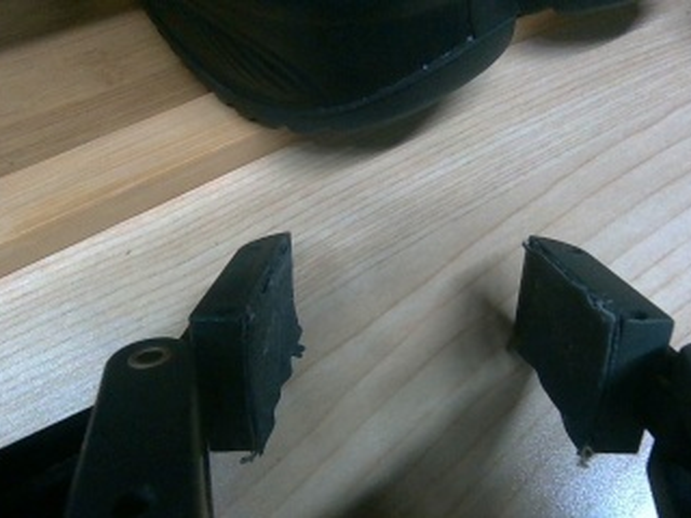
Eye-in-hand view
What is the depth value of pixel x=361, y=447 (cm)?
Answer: 9.5 centimeters
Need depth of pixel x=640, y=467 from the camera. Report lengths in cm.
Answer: 9.1 centimeters
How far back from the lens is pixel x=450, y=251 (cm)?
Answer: 11.6 centimeters
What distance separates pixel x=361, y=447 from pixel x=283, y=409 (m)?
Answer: 0.018 meters
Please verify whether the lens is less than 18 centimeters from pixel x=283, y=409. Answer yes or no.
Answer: yes
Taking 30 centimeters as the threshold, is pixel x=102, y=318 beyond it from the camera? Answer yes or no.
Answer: no
